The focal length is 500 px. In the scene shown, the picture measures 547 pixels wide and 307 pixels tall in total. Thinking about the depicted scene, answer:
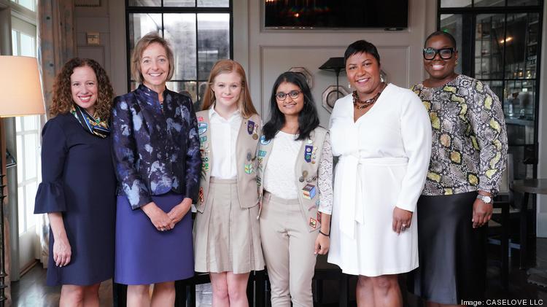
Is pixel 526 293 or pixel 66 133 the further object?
pixel 526 293

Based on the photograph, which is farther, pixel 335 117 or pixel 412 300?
pixel 412 300

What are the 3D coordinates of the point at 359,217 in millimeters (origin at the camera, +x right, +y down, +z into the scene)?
(377, 280, 2186)

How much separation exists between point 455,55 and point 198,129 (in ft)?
4.07

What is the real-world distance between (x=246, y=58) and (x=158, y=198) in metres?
3.07

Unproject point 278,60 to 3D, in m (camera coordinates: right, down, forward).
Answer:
(0.05, -0.92, 5.00)

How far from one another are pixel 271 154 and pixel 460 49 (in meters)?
3.72

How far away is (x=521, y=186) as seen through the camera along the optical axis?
358cm

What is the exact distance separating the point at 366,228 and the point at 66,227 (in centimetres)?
127

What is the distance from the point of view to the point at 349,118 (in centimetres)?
226

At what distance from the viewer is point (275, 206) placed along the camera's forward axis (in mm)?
2223

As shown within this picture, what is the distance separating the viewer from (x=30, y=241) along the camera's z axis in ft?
13.5

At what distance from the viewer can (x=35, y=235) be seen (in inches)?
164

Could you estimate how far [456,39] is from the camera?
17.0ft

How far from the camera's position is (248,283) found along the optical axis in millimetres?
2691

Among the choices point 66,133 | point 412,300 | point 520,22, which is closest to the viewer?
point 66,133

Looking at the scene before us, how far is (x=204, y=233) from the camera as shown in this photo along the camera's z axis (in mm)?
2229

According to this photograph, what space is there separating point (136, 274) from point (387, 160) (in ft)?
3.87

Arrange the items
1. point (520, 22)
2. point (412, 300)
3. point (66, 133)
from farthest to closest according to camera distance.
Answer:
point (520, 22)
point (412, 300)
point (66, 133)

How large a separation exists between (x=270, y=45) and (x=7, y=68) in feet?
10.1

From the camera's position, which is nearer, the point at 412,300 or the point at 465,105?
the point at 465,105

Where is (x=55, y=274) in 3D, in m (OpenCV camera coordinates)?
(-0.90, 0.50, 2.08)

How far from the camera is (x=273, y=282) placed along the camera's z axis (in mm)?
2266
